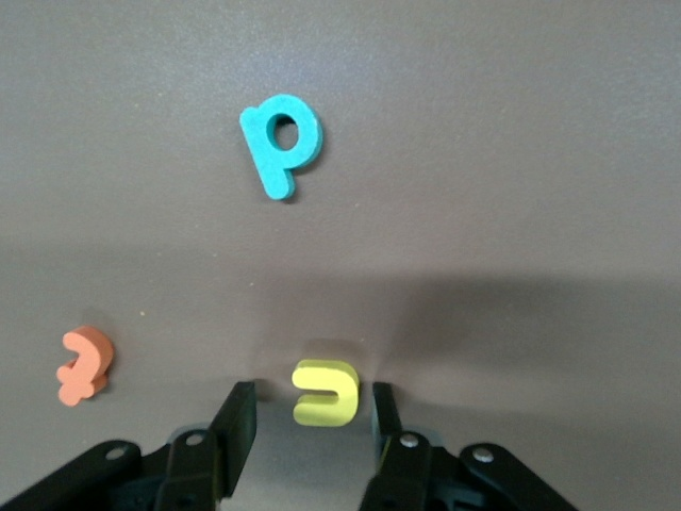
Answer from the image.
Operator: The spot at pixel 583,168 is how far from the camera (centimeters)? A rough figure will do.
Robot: 14 centimeters
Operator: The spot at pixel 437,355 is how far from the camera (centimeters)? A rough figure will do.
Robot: 15 centimeters
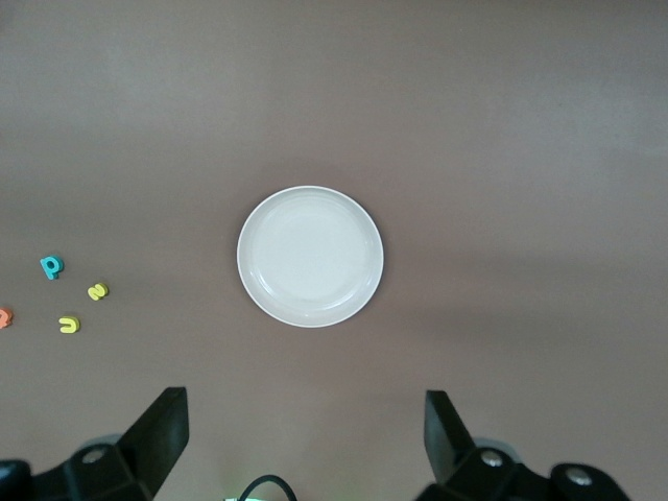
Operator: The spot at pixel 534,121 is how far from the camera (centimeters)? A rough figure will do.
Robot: 52 centimeters
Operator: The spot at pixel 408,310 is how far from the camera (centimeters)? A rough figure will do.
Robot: 59 centimeters
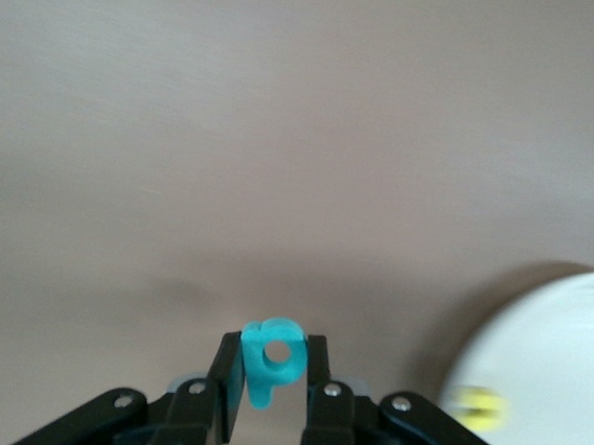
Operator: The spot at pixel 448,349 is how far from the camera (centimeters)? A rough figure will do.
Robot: 24 centimeters
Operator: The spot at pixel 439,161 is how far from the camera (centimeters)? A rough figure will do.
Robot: 23 centimeters
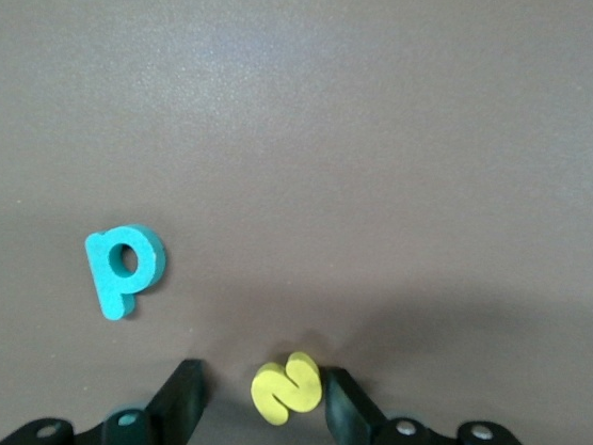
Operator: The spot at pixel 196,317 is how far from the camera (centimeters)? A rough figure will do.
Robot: 15 centimeters
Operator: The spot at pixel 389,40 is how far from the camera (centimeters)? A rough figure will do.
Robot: 14 centimeters
